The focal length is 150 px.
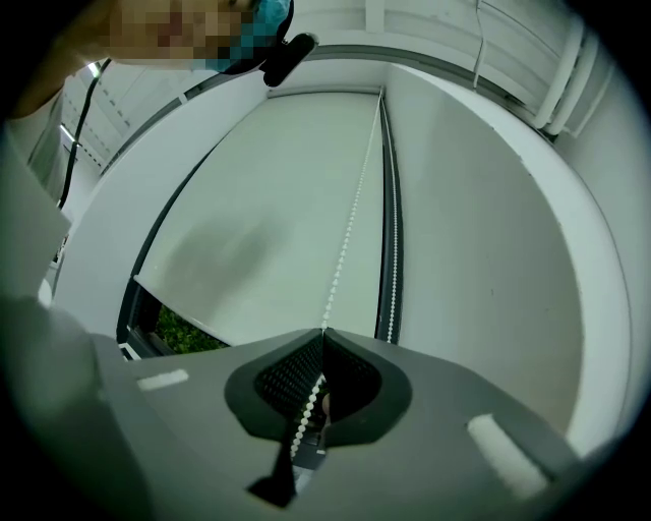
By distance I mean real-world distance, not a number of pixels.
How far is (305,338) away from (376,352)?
0.044 metres

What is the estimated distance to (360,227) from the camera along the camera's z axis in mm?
269

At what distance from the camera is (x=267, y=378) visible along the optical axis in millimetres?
54

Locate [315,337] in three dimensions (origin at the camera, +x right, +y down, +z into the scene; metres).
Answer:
(-0.008, 0.053, 0.094)

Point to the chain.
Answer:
(394, 292)

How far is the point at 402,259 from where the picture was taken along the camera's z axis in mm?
257

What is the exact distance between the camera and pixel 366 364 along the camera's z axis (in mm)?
63

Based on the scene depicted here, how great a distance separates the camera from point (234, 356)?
5.8 centimetres

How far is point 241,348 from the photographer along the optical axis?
6.7 centimetres

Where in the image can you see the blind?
(265,203)

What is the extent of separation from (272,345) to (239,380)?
0.032 metres

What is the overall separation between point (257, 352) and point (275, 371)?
0.55 inches

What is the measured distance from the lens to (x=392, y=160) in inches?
13.51

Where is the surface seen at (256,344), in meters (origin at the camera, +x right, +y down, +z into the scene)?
(-0.040, 0.049, 0.075)

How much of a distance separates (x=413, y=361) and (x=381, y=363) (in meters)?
0.015

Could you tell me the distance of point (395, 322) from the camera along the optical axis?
0.724ft
